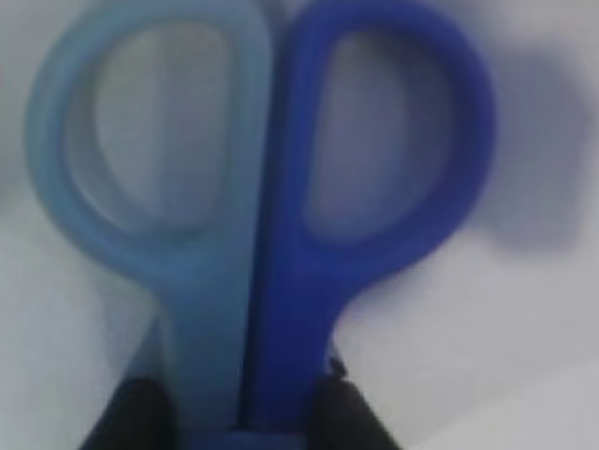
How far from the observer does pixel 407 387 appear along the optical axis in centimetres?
12.2

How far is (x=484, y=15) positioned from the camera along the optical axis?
103 mm

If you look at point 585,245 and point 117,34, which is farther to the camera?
point 585,245

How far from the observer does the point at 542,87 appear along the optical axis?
108 mm

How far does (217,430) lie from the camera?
0.110 m

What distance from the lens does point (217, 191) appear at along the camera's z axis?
0.336 ft

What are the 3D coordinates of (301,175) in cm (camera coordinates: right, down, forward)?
(0.0, -0.6, 10.2)

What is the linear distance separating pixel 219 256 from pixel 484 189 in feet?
0.109

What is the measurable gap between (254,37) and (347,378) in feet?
0.156

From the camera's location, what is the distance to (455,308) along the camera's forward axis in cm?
11.8

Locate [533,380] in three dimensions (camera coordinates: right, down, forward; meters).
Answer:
(0.030, 0.020, 0.124)

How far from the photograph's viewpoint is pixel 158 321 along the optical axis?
110mm

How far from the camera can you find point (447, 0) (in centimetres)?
10.2

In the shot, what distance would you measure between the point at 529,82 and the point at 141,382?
0.059m

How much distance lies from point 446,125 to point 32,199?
0.157 feet

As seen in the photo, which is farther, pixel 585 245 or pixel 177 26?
pixel 585 245

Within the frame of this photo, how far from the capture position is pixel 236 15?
0.095m

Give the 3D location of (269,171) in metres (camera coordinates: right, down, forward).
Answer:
(-0.003, -0.006, 0.102)

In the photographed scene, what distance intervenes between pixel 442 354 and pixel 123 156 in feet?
0.162

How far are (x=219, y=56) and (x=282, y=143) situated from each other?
0.012m
